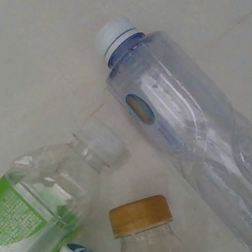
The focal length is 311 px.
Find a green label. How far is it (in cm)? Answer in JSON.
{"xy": [27, 218], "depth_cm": 17.8}
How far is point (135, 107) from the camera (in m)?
0.207
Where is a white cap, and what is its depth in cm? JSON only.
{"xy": [117, 37], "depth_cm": 20.4}
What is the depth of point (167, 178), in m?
0.232
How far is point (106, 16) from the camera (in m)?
0.252
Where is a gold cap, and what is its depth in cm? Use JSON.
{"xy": [141, 216], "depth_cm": 19.1}
